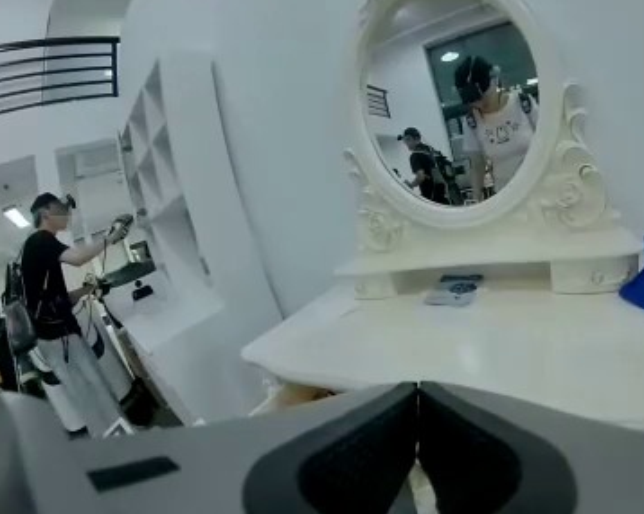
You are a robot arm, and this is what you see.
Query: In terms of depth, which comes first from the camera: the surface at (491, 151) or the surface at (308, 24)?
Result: the surface at (491, 151)
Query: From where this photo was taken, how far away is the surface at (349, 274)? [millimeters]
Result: around 735 mm
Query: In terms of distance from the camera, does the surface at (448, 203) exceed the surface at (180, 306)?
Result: no
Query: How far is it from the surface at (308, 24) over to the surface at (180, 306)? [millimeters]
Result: around 1414 mm
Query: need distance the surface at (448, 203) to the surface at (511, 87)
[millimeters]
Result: around 324 mm
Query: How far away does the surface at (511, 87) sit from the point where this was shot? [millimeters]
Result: around 433 mm
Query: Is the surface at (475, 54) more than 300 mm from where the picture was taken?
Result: yes
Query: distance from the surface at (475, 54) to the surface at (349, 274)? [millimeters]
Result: around 637 mm
